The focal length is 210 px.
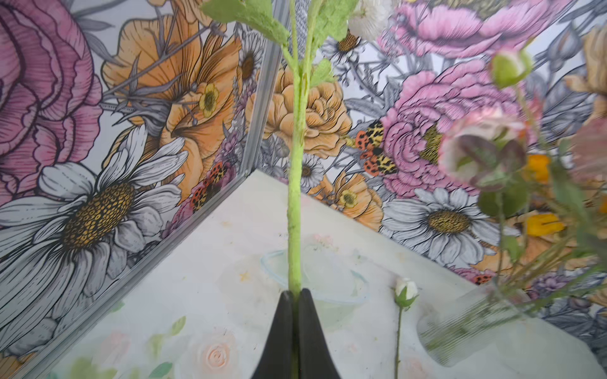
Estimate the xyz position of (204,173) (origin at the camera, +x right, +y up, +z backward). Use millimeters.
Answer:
(-228, 21, -530)

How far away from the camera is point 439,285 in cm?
60.6

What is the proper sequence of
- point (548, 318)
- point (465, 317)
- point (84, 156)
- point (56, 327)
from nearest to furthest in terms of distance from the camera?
point (84, 156)
point (56, 327)
point (465, 317)
point (548, 318)

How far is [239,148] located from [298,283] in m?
0.608

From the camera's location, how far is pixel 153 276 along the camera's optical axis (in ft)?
1.284

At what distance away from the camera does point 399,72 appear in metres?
0.514

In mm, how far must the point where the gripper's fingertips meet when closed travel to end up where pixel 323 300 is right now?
416

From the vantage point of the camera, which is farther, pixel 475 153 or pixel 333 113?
pixel 333 113

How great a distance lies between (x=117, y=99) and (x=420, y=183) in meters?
0.682

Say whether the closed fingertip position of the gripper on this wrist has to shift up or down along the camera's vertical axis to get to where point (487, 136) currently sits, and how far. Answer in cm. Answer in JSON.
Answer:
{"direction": "up", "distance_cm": 8.9}

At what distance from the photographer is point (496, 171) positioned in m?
0.193

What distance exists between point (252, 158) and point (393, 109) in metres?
0.460

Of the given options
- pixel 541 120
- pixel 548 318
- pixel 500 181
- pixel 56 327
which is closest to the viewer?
pixel 500 181

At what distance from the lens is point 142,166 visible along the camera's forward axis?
0.348m

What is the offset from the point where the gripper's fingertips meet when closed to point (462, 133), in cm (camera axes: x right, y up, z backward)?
(15.8, 9.4, -10.7)

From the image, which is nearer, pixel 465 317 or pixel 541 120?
pixel 465 317

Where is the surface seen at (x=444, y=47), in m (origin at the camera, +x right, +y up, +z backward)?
(0.328, 0.277, -0.467)

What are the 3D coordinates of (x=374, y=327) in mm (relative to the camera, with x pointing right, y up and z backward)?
(168, -290, -454)

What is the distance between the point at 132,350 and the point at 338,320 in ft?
1.161

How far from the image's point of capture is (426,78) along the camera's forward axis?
1.647 ft

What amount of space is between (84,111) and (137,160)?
3.99 inches

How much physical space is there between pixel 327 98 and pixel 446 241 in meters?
0.549

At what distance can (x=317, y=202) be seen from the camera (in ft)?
2.339

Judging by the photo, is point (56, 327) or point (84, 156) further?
point (56, 327)

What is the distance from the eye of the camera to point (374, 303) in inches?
19.50

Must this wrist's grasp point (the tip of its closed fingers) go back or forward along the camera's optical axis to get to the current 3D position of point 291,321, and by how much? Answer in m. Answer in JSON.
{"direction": "back", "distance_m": 0.020}

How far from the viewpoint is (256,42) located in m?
0.501
